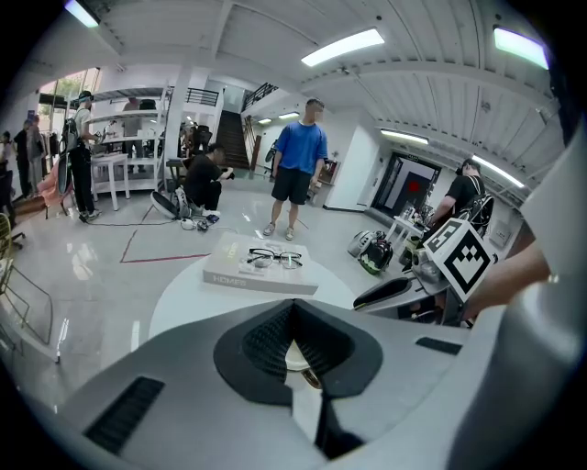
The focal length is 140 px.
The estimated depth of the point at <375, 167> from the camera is 3.92 metres.
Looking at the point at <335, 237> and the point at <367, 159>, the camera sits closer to the point at <335, 237>.
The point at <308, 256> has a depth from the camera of 0.42 metres.
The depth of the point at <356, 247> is 1.83 metres.
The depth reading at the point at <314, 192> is 3.51 metres.
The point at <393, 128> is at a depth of 2.51 metres.
